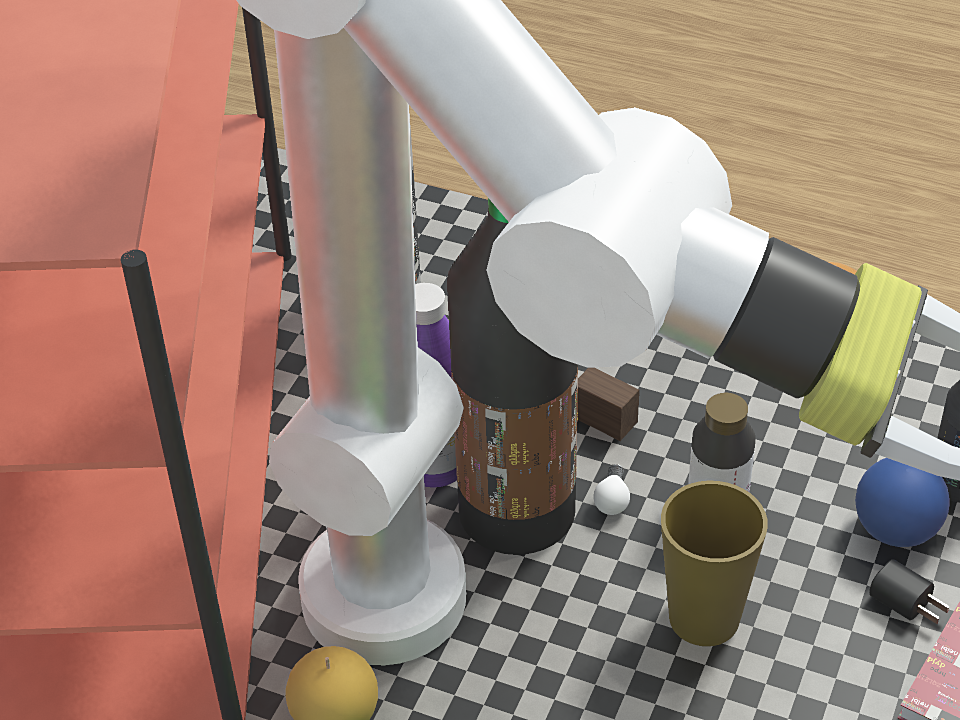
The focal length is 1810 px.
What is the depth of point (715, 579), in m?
1.20
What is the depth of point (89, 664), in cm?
126.3
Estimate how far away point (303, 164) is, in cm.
98.5
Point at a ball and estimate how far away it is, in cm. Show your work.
Pixel: (901, 503)
Opposite edges: (857, 490), (944, 520)
Apparent size = sqrt((944 - 857)^2 + (520 - 490)^2) = 92 px
Physical size ≈ 6.4 cm
Distance = focal length * physical size / apparent size = 1810 * 6.4 / 92 = 125.9 cm
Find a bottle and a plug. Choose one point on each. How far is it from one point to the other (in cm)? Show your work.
Bottle: at (508, 415), depth ≈ 122.6 cm
Plug: at (905, 591), depth ≈ 126.7 cm
Offset in the image plane ≈ 30.5 cm
Depth offset = 126.7 - 122.6 = 4.1 cm
Straight-line distance = sqrt(offset in the image plane^2 + depth offset^2) = sqrt(30.5^2 + 4.1^2) = 30.8 cm
